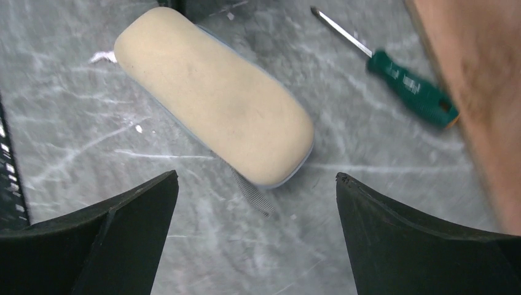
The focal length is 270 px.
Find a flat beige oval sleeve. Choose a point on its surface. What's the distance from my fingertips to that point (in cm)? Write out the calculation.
Where the fingertips would meet: at (254, 179), depth ≈ 14.9 cm
Flat beige oval sleeve: at (214, 98), depth ≈ 19.9 cm
Forward = object depth − fingertip depth = 19.9 − 14.9 = 5.0 cm
Right of the fingertips ≈ -3.2 cm
Down from the fingertips ≈ -5.5 cm
Distance = √(forward² + right² + down²) = √(5.0² + (-3.2)² + (-5.5)²) = 8.1 cm
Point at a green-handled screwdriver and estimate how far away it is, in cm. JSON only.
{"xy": [411, 91], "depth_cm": 22.2}
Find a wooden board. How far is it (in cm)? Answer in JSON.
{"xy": [485, 98], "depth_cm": 22.6}
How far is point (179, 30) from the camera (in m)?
0.207
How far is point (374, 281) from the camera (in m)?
0.095
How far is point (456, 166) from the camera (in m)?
0.236
